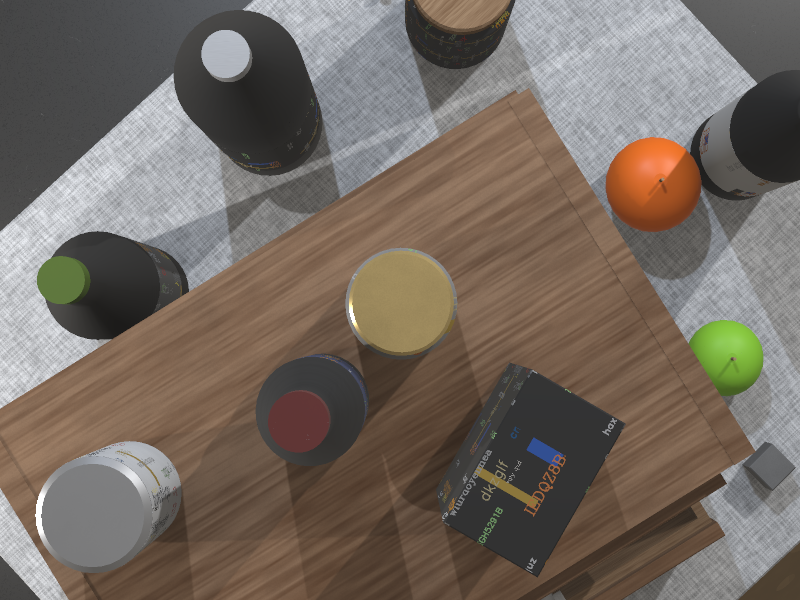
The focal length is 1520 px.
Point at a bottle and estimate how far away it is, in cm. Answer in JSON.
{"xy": [249, 91], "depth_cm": 97.4}
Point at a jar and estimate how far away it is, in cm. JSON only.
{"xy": [401, 303], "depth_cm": 88.2}
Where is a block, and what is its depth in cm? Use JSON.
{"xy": [769, 466], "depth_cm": 121.7}
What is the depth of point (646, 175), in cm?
118.0
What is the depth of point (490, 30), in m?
1.123
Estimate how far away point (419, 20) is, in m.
1.124
